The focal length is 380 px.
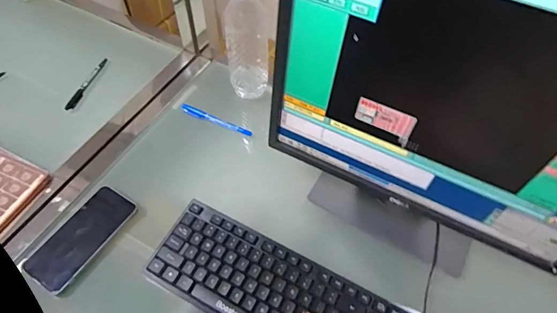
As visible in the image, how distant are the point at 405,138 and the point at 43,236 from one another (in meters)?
0.52

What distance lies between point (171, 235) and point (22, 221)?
23.4 cm

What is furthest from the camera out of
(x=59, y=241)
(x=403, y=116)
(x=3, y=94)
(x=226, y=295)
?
(x=3, y=94)

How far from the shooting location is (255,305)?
48.9 centimetres

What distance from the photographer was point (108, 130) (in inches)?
26.16

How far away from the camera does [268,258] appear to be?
1.716ft

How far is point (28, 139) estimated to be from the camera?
0.78 m

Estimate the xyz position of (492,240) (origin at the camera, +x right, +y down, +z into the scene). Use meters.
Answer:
(0.271, 0.107, 0.481)

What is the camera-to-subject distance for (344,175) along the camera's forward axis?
532 mm

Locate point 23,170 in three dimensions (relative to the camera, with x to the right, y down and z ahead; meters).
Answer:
(-0.409, 0.022, 0.609)

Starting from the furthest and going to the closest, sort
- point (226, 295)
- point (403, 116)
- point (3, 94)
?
point (3, 94)
point (226, 295)
point (403, 116)

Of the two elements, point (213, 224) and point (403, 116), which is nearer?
point (403, 116)

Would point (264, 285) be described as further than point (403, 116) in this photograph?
Yes

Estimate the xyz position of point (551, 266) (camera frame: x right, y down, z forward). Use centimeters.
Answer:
(33.0, 13.3, 45.9)

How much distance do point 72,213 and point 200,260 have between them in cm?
21.7

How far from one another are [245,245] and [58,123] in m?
0.54

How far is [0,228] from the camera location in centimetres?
56.0

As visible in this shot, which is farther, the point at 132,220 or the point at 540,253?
the point at 132,220

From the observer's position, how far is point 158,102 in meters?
0.71

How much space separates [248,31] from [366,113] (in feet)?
0.93

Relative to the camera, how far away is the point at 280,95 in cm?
48.7

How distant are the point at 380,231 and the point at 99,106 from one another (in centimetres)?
66.6

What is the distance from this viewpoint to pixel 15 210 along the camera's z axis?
1.878 ft
